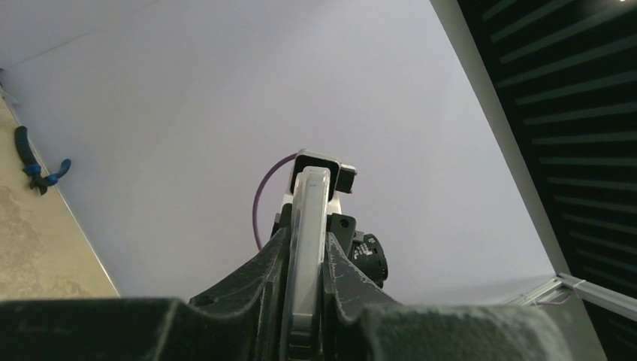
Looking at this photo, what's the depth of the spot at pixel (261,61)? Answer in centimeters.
It's 74.4 cm away.

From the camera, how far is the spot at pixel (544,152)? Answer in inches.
92.6 in.

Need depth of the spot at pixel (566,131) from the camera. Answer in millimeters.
2122 mm from the camera.

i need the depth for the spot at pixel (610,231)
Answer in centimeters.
Somewhere near 222.4 cm.

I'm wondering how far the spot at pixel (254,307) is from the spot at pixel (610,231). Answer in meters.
About 2.966 m apart.

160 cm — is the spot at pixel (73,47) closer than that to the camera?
Yes

